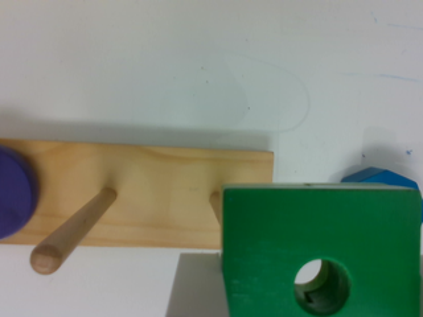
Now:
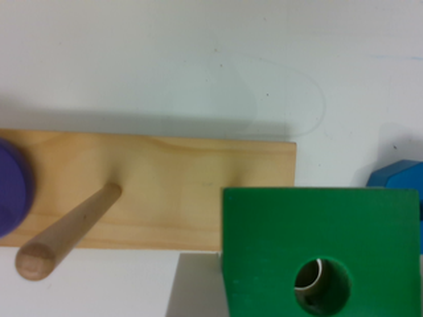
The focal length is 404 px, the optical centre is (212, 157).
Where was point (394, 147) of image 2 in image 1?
[363, 155]
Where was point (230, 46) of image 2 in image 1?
[215, 64]
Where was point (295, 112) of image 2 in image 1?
[274, 124]
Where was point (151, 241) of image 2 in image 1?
[143, 239]
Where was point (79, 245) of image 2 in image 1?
[80, 243]
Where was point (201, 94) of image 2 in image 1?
[189, 107]
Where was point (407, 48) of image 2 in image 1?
[375, 66]
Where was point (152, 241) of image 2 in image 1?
[144, 239]
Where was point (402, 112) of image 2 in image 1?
[370, 124]
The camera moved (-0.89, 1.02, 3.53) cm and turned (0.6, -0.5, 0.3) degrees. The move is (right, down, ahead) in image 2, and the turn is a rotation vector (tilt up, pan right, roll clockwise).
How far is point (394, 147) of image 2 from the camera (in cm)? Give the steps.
In image 1: (363, 155)
Lens distortion: small
Corrected for the turn = (363, 155) rotated by (-0.6, 0.5, -0.3) degrees = (367, 158)
Parallax in x = 367 - 394 = -27 px
Pixels from centre = 367 - 212 = 155 px
Depth = (focal length * move right - pixels from centre * move ahead) / parallax = (404 * (-0.89) - 155 * 3.53) / (-27) = (-359.56 - 547.15) / (-27) = -906.71 / (-27) = 33.6 cm
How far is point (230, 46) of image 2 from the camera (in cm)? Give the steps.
In image 1: (215, 64)
Lens distortion: small
Corrected for the turn = (215, 64) rotated by (-0.6, 0.5, -0.3) degrees = (218, 68)
Parallax in y = 68 - 46 = 22 px
Pixels from centre = 68 - 157 = -89 px
Depth = (focal length * move down - pixels from centre * move ahead) / parallax = (404 * 1.02 - (-89) * 3.53) / 22 = (412.08 - (-314.17)) / 22 = 726.25 / 22 = 33.0 cm
